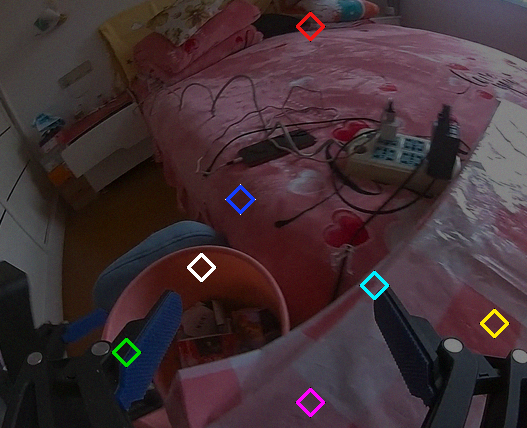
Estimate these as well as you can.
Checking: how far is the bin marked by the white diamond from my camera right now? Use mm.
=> about 320 mm
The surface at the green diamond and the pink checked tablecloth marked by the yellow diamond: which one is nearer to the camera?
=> the surface at the green diamond
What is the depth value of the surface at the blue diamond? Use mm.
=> about 415 mm
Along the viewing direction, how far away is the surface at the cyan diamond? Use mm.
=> about 150 mm
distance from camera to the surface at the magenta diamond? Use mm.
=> about 113 mm
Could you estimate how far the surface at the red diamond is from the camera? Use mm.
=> about 1441 mm
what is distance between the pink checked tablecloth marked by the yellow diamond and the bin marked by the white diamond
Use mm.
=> about 306 mm
